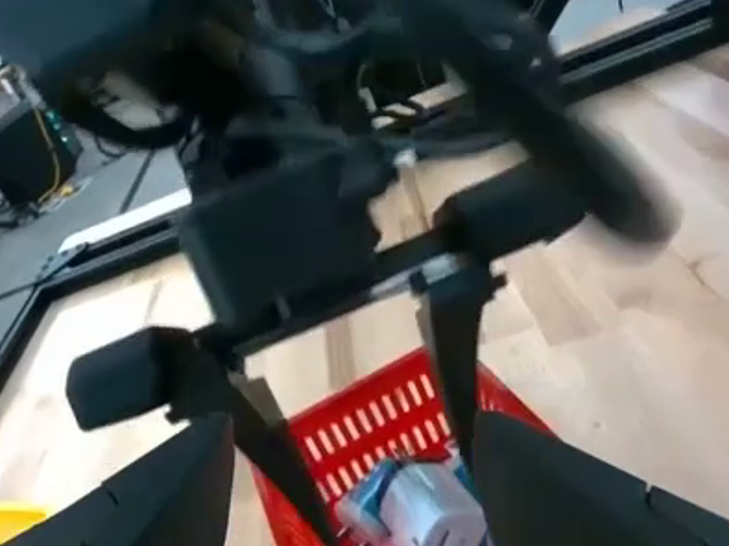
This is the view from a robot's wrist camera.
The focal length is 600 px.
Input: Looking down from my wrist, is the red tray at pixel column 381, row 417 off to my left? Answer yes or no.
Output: no
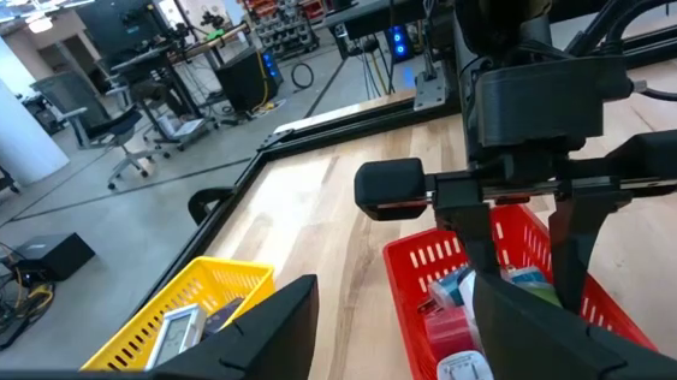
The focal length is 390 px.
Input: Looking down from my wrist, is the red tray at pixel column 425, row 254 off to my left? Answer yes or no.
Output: no
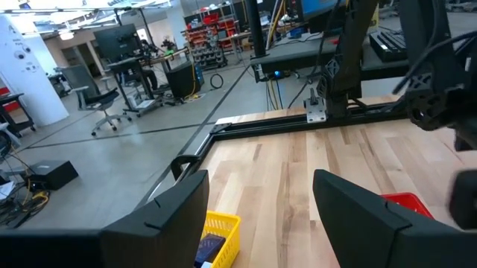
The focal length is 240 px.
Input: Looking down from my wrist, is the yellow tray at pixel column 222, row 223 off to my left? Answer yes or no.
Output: yes
